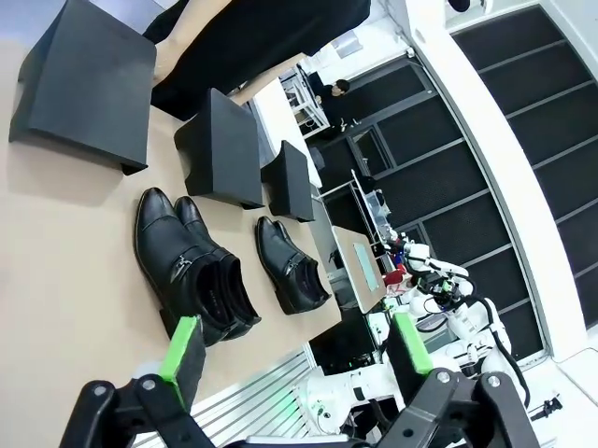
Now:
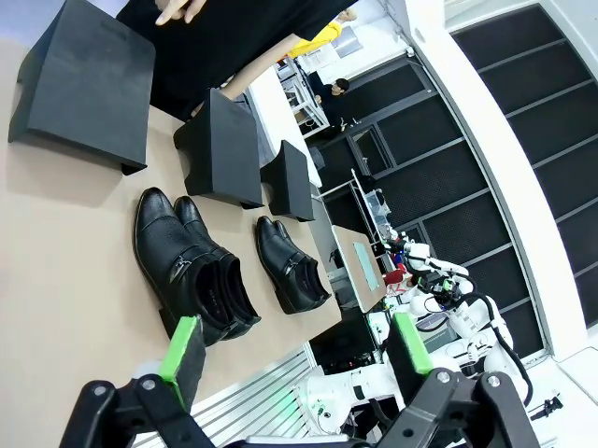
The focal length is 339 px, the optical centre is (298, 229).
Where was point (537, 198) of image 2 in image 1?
[537, 199]
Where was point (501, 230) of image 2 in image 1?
[501, 230]
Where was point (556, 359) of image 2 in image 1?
[556, 360]
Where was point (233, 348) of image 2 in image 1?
[233, 348]
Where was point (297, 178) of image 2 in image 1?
[297, 179]
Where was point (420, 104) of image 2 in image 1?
[420, 104]
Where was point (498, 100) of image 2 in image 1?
[498, 100]
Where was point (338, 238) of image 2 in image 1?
[338, 239]
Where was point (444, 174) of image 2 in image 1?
[444, 174]
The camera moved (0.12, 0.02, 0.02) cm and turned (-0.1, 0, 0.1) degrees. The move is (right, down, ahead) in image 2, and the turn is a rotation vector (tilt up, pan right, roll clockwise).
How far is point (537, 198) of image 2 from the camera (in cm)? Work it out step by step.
In image 1: (537, 199)
Lens distortion: too large to triangulate
Depth ≈ 336.9 cm
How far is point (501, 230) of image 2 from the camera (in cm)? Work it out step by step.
In image 1: (501, 230)
Lens distortion: too large to triangulate
Depth ≈ 381.5 cm
